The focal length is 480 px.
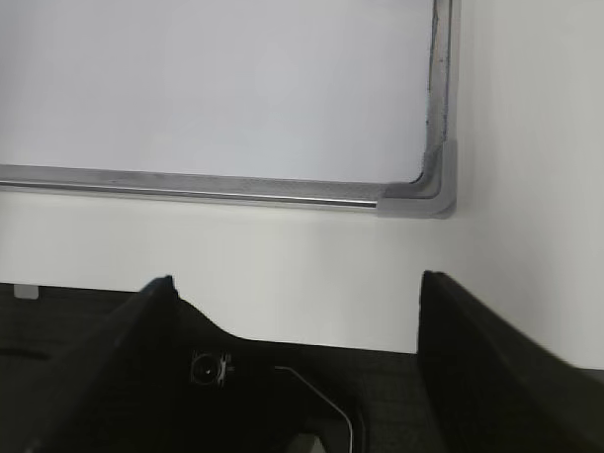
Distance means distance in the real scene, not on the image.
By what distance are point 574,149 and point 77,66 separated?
1.147 ft

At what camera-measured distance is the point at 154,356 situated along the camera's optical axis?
0.339 ft

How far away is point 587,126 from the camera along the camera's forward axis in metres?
0.301

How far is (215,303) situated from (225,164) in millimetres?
93

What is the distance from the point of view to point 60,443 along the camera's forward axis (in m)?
0.064

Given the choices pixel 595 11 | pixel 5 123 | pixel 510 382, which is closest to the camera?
pixel 510 382

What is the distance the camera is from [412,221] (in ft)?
1.010

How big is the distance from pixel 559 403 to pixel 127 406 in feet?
0.231

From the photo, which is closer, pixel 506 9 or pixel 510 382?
pixel 510 382

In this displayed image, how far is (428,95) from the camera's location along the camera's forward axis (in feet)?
1.027

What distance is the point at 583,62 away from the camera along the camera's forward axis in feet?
1.009

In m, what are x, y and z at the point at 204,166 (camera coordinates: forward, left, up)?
(0.332, 0.067, 0.041)

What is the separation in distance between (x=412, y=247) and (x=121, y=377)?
24.1 cm

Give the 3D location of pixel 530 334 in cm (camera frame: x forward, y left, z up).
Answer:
(28.8, -13.3, -6.3)

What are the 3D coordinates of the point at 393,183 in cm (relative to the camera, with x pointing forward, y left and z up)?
(30.4, -5.8, 2.7)

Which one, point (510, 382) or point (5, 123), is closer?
point (510, 382)

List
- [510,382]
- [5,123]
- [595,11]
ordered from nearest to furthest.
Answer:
[510,382]
[595,11]
[5,123]

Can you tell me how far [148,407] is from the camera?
0.332ft

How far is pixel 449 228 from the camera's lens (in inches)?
11.96

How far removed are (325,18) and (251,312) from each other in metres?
0.208

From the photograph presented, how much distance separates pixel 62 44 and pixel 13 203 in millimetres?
126

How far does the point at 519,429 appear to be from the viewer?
2.83 inches
